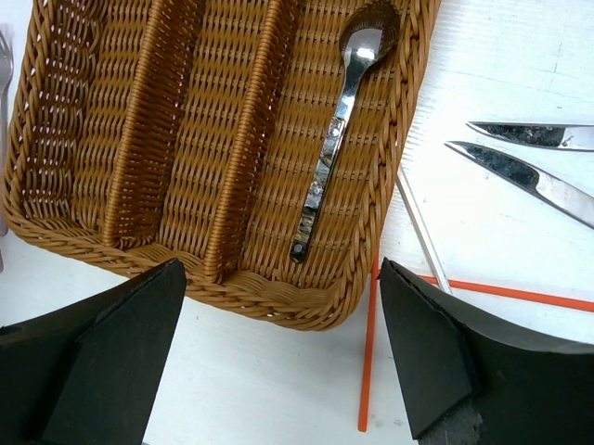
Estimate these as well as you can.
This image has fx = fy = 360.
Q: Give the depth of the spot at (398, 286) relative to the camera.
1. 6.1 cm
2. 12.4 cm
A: 2
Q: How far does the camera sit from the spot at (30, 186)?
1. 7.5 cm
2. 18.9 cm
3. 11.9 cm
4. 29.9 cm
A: 4
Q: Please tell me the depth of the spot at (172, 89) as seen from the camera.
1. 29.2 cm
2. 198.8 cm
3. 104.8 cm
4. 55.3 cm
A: 1
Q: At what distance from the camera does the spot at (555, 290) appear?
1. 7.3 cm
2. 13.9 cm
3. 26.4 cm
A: 3
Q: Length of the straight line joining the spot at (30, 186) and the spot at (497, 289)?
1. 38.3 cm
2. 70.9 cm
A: 1
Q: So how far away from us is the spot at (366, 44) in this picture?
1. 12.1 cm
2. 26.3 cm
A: 2
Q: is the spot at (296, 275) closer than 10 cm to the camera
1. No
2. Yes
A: 1
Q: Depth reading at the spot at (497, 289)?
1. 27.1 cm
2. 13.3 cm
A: 1
